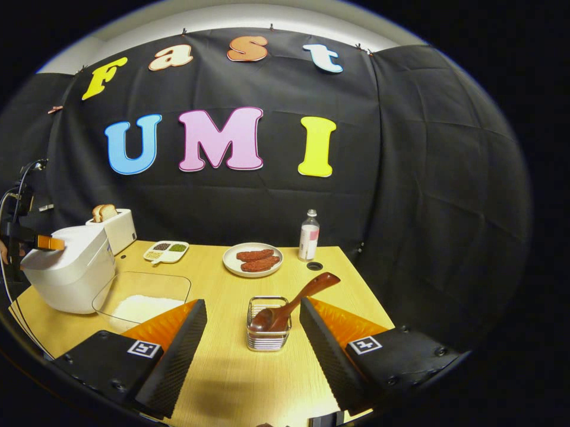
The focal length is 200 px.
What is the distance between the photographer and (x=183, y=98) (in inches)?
23.20

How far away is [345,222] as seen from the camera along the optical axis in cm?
92.2

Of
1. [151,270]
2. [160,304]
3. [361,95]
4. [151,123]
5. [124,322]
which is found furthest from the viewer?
[361,95]

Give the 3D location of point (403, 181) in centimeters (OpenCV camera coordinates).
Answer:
(55.9, -16.7, 74.5)

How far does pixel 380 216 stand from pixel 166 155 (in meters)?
1.049

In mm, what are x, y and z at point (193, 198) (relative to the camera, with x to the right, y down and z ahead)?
(-389, -74, 746)

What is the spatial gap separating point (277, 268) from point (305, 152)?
1.825 ft

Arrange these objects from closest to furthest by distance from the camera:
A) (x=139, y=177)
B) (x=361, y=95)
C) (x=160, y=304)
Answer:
(x=160, y=304), (x=139, y=177), (x=361, y=95)

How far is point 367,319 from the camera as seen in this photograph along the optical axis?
1.186 ft

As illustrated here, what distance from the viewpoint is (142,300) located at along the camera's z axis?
34.0cm

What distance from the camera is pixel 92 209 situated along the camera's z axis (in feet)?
1.863

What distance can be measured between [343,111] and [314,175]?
1.328 ft

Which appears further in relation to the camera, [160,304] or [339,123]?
[339,123]

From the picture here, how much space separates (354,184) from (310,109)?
449mm

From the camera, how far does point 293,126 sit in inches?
29.32

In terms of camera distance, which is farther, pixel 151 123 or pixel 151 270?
pixel 151 123

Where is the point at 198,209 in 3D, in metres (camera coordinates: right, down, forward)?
(-0.376, -0.024, 0.763)

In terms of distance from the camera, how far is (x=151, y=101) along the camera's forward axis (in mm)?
533

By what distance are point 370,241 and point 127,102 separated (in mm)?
1425

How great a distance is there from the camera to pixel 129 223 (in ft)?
1.998

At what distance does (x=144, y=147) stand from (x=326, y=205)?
34.52 inches

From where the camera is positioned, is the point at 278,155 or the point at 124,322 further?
the point at 278,155

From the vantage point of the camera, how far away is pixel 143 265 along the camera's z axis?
19.54 inches
